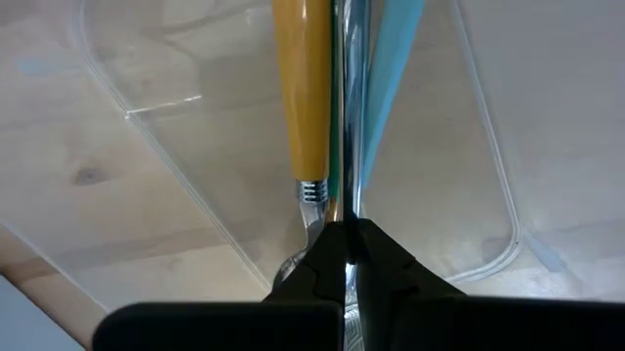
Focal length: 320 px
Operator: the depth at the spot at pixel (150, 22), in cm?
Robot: 11 cm or so.
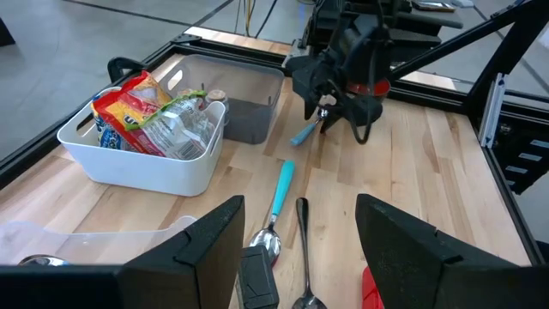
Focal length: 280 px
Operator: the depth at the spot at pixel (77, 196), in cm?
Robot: 38 cm or so.
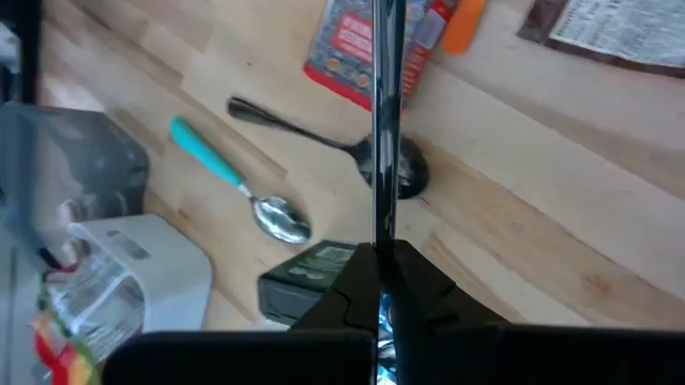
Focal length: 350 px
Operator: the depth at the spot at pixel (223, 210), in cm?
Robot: 35 cm or so.
